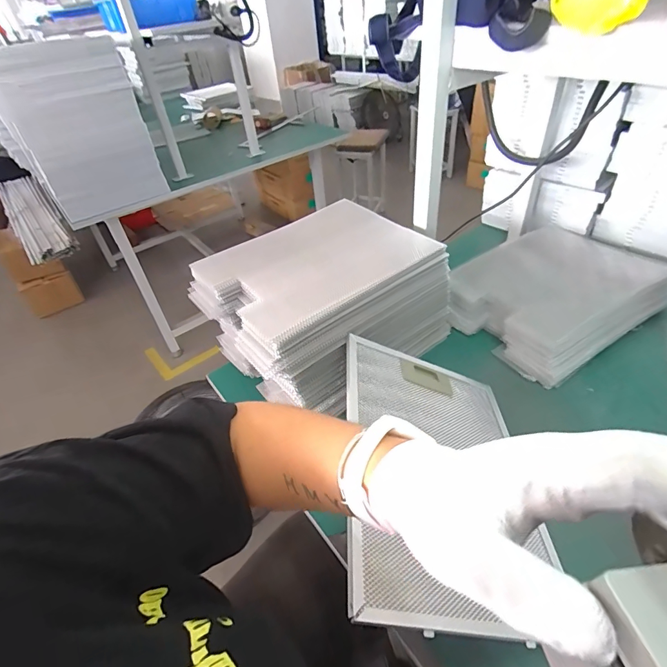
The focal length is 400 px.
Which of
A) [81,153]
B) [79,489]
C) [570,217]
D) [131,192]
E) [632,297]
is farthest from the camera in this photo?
[131,192]

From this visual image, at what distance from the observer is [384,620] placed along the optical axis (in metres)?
0.343

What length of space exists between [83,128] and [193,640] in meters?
1.405

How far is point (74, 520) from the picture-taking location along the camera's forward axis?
0.731 feet

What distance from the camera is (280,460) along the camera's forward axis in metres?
0.305

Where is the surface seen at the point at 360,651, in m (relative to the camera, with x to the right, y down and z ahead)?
(0.050, 0.575, 0.726)

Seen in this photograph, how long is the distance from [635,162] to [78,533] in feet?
3.198

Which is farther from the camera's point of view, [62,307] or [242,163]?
[62,307]

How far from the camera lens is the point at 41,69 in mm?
1069

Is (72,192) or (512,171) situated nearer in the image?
(512,171)

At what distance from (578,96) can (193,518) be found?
92.3 cm

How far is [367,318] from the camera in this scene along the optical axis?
0.589 meters

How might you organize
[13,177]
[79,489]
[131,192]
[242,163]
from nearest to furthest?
[79,489], [131,192], [242,163], [13,177]

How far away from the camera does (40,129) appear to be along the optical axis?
118.2 centimetres

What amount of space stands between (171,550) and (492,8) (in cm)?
65.4

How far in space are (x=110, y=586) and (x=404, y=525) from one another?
0.571 ft

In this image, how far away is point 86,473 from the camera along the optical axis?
251 millimetres

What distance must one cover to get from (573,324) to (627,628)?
60.1cm

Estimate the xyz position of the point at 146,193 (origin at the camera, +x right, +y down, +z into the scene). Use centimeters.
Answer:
(-66.6, -49.9, 142.8)

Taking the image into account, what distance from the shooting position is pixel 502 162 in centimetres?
92.7

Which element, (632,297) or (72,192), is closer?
(632,297)

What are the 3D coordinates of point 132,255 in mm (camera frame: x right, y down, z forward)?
(-814, -315, 1627)

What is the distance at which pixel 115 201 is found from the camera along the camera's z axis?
1.411 metres
